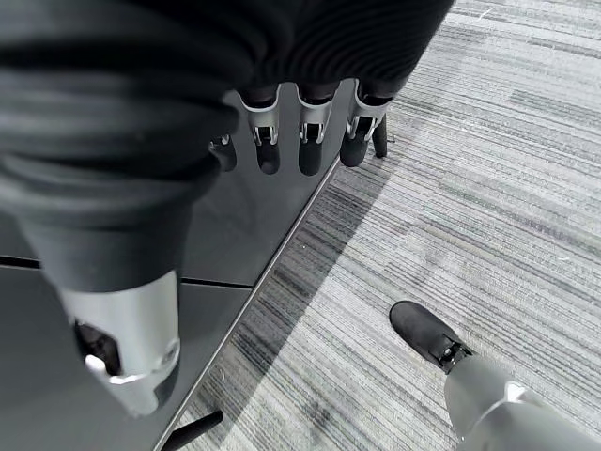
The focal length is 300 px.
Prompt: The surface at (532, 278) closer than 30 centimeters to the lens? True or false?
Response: false

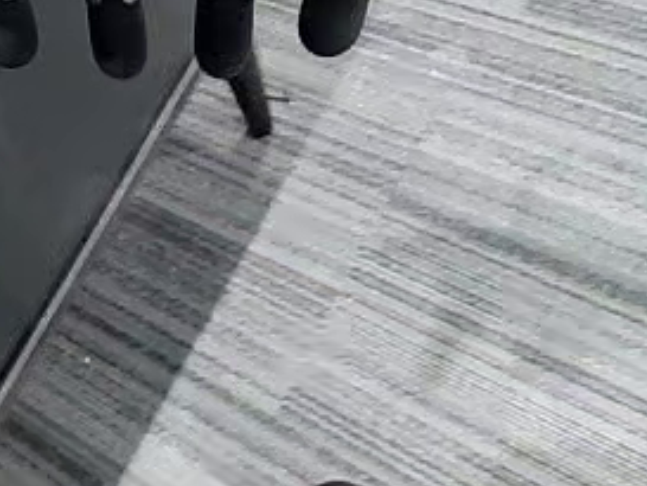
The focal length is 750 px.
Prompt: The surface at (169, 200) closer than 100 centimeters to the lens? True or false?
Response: true

